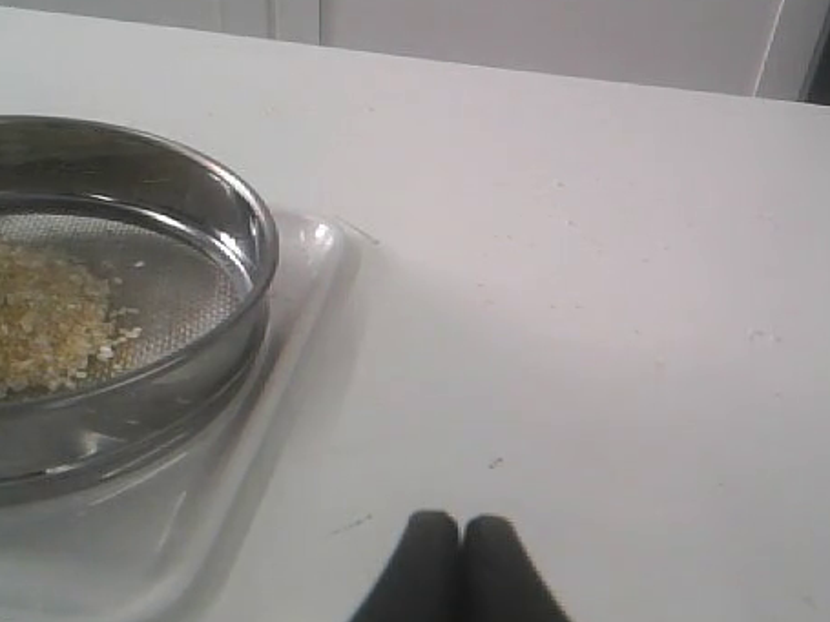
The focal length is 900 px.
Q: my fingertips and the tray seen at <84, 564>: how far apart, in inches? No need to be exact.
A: 9
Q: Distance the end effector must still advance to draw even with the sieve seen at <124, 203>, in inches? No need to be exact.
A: 13
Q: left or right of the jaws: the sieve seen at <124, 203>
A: left
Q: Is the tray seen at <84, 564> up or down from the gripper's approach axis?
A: down
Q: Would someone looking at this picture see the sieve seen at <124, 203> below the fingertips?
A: no
